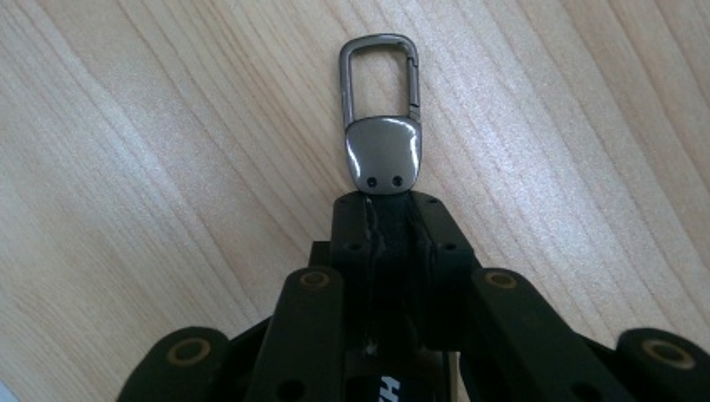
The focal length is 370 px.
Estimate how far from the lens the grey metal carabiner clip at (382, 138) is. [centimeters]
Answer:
approximately 8.1 cm
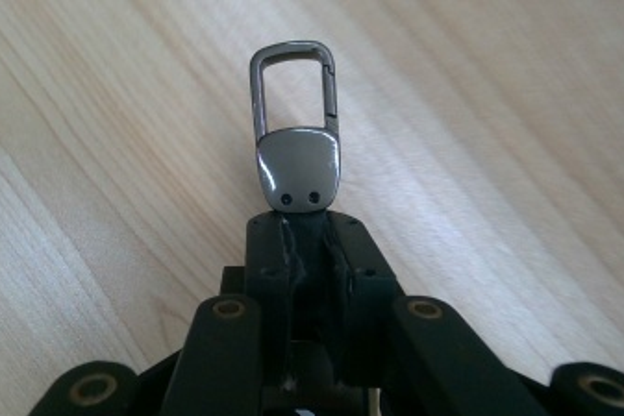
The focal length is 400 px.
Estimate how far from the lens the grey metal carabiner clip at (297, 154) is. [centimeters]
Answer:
approximately 8.0 cm
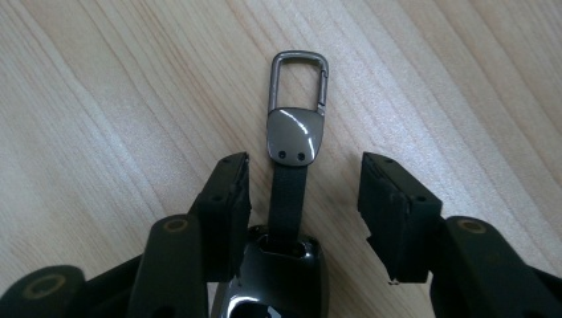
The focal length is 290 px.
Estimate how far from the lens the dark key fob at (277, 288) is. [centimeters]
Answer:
approximately 9.7 cm
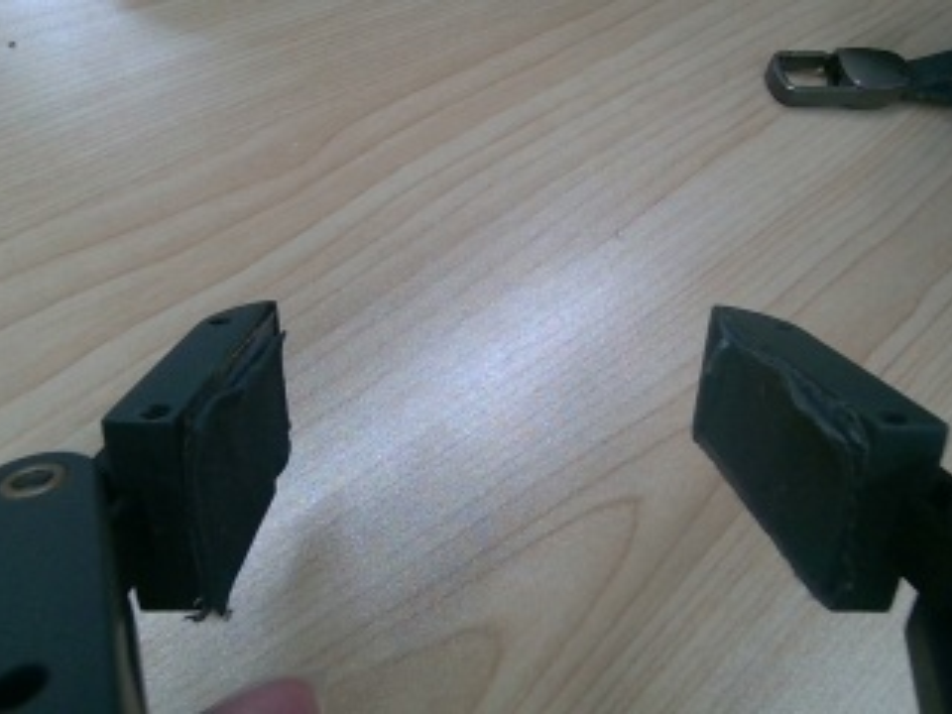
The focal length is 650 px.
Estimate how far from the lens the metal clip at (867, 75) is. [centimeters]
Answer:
approximately 20.1 cm
